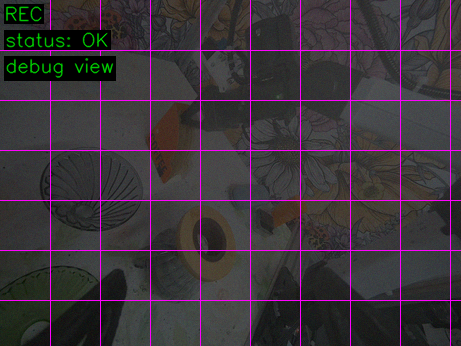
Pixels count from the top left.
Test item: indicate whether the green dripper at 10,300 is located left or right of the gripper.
left
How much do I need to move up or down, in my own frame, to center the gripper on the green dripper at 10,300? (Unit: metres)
0.079 down
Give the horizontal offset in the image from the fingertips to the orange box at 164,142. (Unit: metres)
0.115 to the left
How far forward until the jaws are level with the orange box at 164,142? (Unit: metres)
0.325
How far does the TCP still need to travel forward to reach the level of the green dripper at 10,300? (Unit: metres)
0.042
